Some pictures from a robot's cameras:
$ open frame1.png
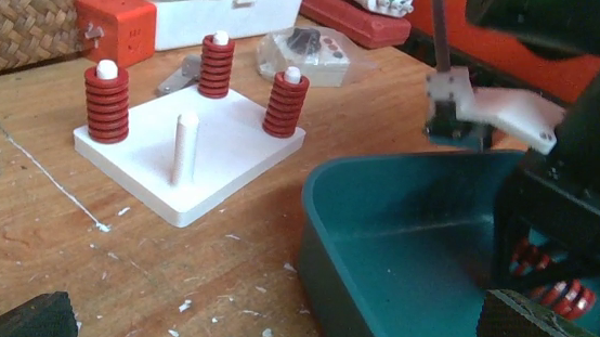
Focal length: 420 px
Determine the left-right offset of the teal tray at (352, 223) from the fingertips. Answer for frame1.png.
Right: 5.4 cm
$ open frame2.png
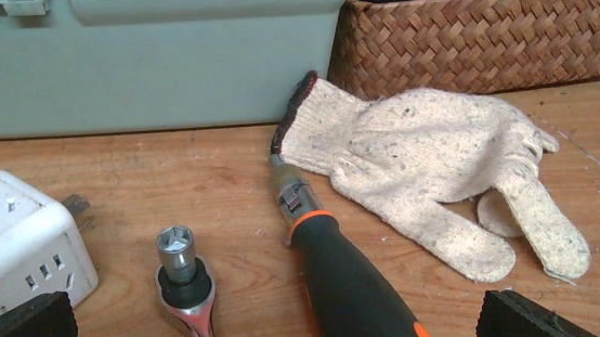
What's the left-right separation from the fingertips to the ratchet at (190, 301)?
Left: 3.8 cm
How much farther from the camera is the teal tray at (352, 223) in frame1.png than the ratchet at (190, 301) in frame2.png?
11.4 cm
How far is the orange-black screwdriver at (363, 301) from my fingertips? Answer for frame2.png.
7.9 cm
